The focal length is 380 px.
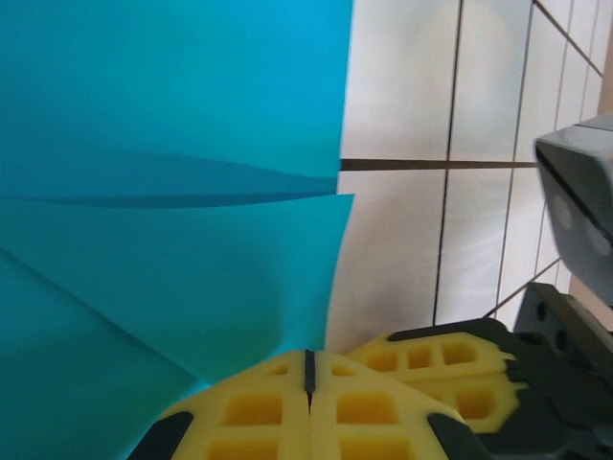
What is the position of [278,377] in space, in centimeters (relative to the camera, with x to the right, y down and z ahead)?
(-0.5, 2.9, 7.7)

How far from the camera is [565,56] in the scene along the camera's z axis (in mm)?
304

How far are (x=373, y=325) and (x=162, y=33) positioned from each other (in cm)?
12.2

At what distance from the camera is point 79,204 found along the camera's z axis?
70 millimetres

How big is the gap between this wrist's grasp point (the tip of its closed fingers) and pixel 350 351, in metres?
0.05

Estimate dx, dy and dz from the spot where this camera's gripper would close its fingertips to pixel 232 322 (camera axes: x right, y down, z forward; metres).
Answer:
(-0.020, -0.011, 0.005)

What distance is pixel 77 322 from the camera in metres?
0.07

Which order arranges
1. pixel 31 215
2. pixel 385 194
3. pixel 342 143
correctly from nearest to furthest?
pixel 31 215, pixel 342 143, pixel 385 194

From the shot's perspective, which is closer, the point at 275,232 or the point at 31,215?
the point at 31,215

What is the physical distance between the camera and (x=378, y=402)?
0.07 metres

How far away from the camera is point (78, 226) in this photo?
0.07 m

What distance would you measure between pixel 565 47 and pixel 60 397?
15.26 inches

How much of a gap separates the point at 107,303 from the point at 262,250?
0.04 meters

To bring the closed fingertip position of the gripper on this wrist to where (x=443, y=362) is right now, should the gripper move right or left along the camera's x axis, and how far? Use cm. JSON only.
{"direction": "right", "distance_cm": 4.2}

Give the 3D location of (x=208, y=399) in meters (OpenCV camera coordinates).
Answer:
(-0.018, 0.030, 0.069)

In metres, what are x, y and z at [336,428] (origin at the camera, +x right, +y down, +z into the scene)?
(0.005, 0.031, 0.060)

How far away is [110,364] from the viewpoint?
78mm

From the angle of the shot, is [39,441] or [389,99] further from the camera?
[389,99]

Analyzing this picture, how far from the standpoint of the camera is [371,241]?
0.463 feet

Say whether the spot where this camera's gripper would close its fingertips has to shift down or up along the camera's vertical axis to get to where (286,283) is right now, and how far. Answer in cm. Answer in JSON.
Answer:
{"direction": "up", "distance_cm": 1.9}

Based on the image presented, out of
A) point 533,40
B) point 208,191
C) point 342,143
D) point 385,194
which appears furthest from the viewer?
point 533,40

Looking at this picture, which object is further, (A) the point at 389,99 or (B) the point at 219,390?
(A) the point at 389,99

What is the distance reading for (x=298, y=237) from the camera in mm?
112

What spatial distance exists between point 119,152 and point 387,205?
9.9 cm

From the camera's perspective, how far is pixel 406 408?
0.07 meters
